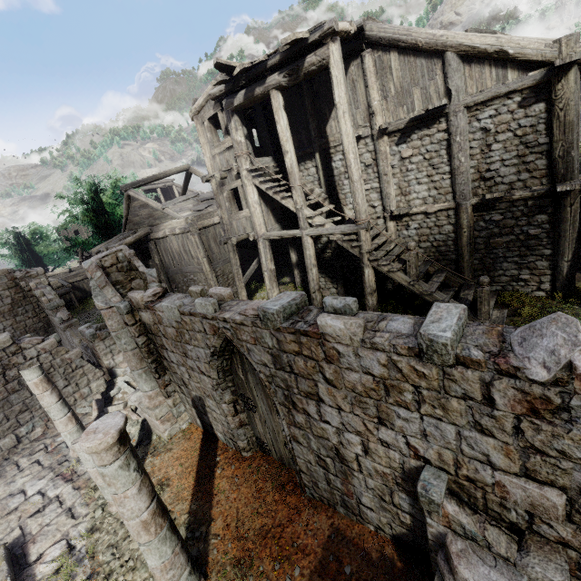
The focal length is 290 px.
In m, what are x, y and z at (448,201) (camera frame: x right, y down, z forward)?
(5.27, -2.99, 9.73)

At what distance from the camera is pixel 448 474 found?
146 inches

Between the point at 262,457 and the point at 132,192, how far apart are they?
1739cm

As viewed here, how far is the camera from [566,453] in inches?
107

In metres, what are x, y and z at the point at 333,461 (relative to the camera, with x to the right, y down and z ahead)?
(0.76, 3.02, 5.12)

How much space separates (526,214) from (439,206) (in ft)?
7.88

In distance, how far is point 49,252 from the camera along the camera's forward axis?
4178 centimetres

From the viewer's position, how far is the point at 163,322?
723cm

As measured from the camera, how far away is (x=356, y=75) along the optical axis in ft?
32.6

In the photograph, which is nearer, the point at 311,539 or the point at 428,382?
the point at 428,382

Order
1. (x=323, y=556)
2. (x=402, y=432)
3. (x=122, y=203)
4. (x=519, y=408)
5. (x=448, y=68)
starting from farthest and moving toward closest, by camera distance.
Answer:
(x=122, y=203) > (x=448, y=68) > (x=323, y=556) > (x=402, y=432) > (x=519, y=408)

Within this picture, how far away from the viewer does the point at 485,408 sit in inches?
120

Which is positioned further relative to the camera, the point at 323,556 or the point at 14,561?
the point at 14,561

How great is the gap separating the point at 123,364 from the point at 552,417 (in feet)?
45.4

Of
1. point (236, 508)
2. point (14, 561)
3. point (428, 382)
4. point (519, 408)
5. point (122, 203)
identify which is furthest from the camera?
point (122, 203)

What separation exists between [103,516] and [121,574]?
181cm

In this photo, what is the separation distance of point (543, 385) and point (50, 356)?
47.9ft

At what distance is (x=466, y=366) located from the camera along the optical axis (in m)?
3.01

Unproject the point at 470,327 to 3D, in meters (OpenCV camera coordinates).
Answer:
(2.10, 0.43, 3.39)

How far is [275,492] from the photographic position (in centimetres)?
637

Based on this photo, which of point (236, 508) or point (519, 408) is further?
point (236, 508)

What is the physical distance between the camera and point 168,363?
326 inches

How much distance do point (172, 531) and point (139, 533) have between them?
0.60 meters
